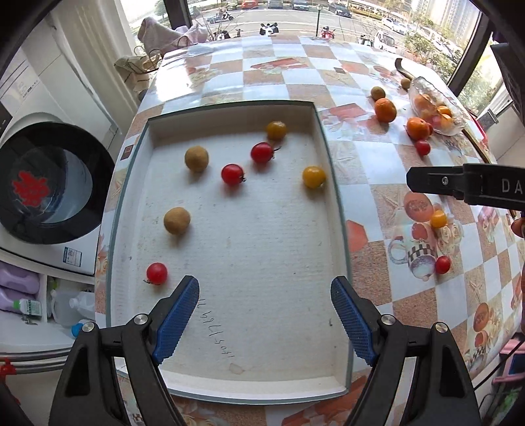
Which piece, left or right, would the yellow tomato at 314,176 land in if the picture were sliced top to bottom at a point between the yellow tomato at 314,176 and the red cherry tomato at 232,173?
right
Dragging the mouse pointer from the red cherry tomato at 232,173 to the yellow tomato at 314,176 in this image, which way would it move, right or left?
right
